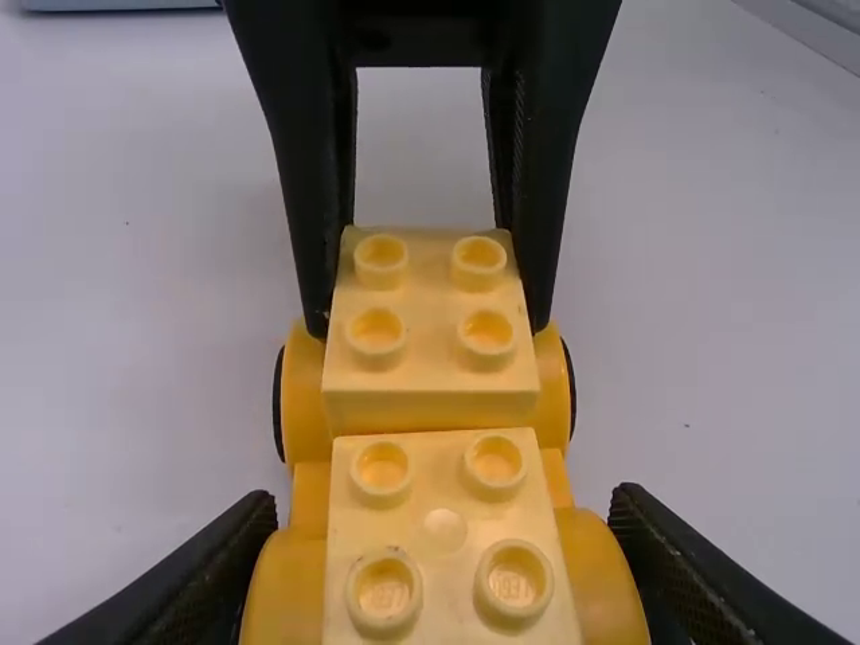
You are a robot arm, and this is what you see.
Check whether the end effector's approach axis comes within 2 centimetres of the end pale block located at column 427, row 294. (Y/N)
N.
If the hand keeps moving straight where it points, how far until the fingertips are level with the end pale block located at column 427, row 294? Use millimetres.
17
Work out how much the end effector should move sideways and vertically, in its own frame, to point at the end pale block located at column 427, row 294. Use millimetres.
left 3 / up 36
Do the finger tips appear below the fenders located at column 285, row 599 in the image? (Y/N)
N.
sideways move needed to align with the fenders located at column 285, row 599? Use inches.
left 0.8
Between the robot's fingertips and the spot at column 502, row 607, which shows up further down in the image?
The spot at column 502, row 607.
